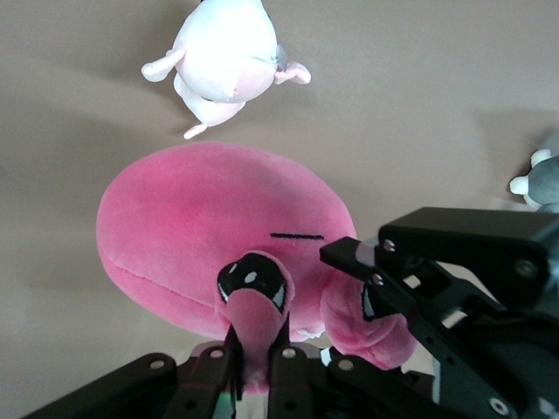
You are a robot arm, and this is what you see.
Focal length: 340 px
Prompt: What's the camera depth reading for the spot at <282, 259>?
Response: ~7.5 inches.

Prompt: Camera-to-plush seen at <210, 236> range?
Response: ~7.4 inches.

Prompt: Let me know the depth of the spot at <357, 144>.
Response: ~22.7 inches.

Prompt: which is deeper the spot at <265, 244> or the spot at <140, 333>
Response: The spot at <140, 333>.

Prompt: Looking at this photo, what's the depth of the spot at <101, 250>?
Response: ~7.8 inches.

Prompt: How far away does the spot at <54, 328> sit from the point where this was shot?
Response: ~20.7 inches.

